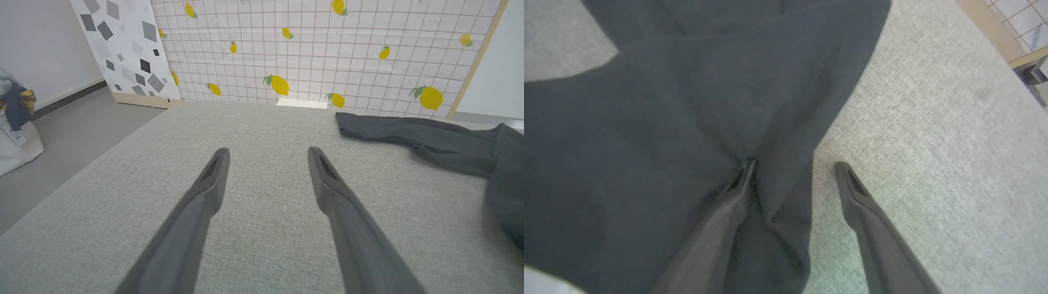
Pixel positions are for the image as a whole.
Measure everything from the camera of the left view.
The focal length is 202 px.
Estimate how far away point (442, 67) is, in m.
0.684
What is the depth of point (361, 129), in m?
0.303
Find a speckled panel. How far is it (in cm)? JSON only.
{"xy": [127, 49], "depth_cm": 105.8}
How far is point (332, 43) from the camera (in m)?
0.755
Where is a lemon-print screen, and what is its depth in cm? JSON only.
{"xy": [327, 49], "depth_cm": 77.3}
